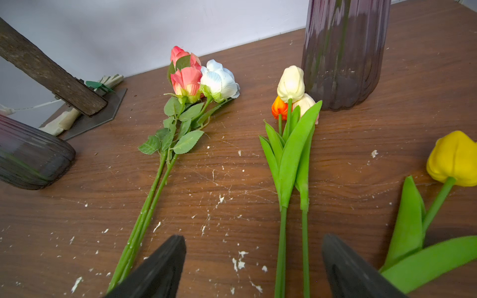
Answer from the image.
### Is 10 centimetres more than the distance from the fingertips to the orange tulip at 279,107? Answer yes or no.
no

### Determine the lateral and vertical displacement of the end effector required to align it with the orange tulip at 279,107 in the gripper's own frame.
4.3 centimetres to the right / 3.0 centimetres up

